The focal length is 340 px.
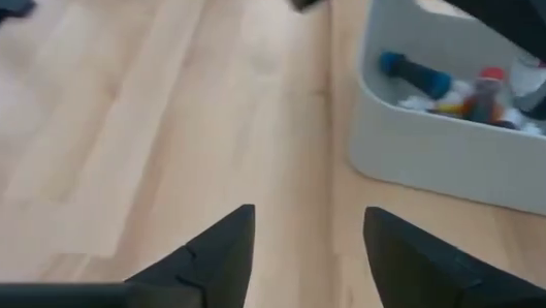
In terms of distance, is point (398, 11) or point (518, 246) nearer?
point (518, 246)

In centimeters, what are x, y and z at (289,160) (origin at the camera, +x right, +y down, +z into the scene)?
(1.3, 0.5, 25.3)

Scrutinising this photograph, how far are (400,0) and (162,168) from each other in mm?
223

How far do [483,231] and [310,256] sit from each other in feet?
0.39

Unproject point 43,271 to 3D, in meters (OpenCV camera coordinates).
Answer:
(-0.142, 0.073, 0.210)

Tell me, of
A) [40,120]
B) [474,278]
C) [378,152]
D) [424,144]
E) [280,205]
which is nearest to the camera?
[474,278]

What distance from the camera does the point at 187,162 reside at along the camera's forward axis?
253mm

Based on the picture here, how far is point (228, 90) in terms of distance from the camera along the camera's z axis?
29.6 centimetres

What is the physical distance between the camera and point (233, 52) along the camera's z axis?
32.4cm

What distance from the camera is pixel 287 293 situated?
20.0 centimetres

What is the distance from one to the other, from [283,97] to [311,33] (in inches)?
3.65

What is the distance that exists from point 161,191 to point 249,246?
0.539 ft

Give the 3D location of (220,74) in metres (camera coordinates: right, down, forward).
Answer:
(-0.047, -0.071, 0.307)

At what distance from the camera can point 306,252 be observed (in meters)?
0.21

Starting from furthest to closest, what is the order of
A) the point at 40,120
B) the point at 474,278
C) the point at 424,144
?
the point at 40,120
the point at 424,144
the point at 474,278

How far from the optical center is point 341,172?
24.7 cm

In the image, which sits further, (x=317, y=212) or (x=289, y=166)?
(x=289, y=166)

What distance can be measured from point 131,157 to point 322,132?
0.486 ft

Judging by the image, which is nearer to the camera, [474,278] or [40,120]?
[474,278]

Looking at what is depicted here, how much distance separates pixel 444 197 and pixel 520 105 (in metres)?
0.12

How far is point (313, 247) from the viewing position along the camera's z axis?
0.21 metres

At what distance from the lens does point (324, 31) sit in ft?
1.11

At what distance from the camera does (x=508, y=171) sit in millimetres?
190
